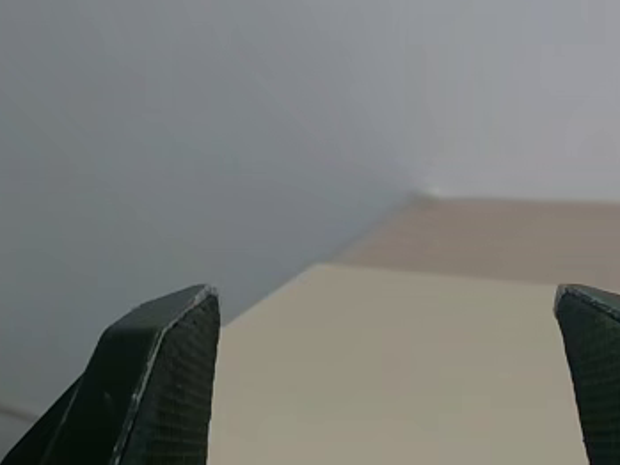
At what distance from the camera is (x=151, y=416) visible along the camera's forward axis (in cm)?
6.9

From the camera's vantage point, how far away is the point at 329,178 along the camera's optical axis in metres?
0.807

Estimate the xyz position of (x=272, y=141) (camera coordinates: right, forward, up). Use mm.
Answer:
(-43, 824, 107)

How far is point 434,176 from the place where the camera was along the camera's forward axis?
75.5 centimetres

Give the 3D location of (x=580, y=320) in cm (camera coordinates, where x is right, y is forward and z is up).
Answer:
(3.6, 9.3, -1.2)

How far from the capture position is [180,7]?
0.823 meters

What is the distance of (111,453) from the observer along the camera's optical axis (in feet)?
0.202

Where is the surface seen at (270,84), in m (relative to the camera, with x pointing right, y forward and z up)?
(-0.044, 0.801, 0.169)

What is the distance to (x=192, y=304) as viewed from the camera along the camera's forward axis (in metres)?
0.088

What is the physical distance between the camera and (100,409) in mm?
66

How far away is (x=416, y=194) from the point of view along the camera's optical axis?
770 mm

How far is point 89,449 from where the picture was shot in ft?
0.203

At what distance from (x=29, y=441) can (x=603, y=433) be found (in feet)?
0.221
